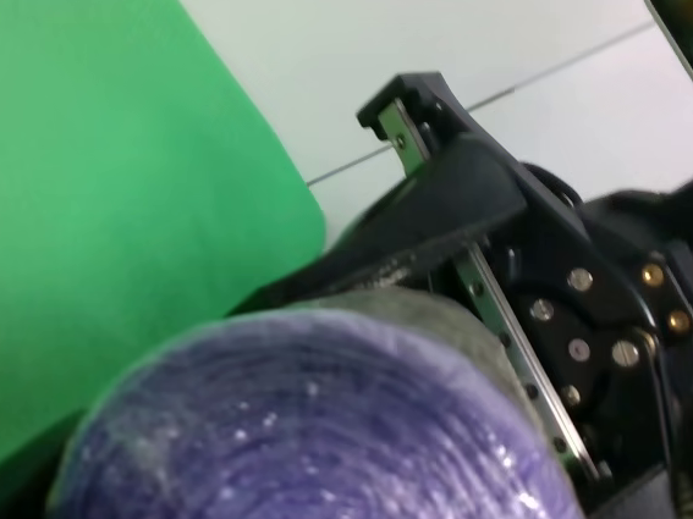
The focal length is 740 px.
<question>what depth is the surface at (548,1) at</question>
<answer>53.0 cm</answer>
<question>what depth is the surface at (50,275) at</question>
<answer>41.2 cm</answer>
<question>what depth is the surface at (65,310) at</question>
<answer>41.5 cm</answer>
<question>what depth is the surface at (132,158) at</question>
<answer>47.9 cm</answer>
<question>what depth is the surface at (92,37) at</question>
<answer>47.8 cm</answer>
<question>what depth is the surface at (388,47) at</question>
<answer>58.7 cm</answer>
